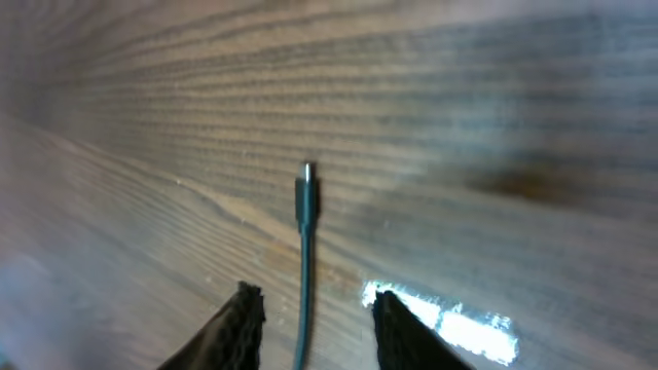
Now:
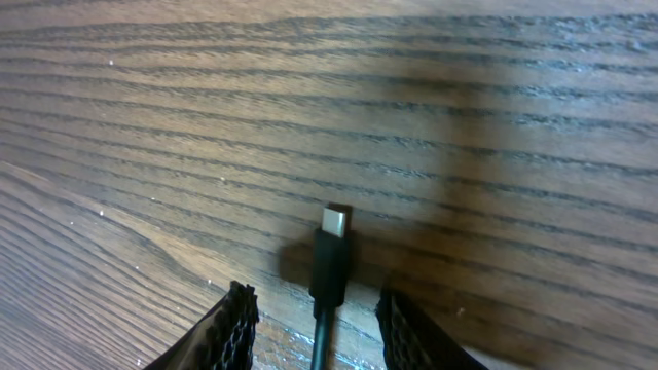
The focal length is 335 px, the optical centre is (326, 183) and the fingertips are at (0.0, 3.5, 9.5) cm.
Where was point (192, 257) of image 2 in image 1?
[232, 205]
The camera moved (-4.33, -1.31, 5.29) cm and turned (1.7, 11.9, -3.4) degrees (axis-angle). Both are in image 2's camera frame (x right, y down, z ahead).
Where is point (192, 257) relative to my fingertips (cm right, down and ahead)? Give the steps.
Match in image 1: (232, 205)
Lens distortion: small
With the camera's turn undone = (232, 205) rotated by (-1.7, -11.9, 3.4) degrees = (149, 209)
Parallax in y = 209 - 257 = -48 px
Pixels from centre = 209 - 183 = 26 px
Depth = (focal length * move down - pixels from centre * move ahead) / parallax = (335 * (-1.31) - 26 * 5.29) / (-48) = (-438.85 - 137.54) / (-48) = -576.39 / (-48) = 12.0 cm
Right of the camera = (x - centre x) * depth / focal length = (192 - 326) * 12.0 / 335 = -4.8 cm
Down from the camera = (y - centre y) * depth / focal length = (257 - 183) * 12.0 / 335 = 2.7 cm
From the fingertips = (right, down, depth) - fingertips = (-4.8, 2.7, 12.0) - (0.0, 3.5, 9.5) = (-4.8, -0.8, 2.5) cm
If I closed now, would that point be between the fingertips? no
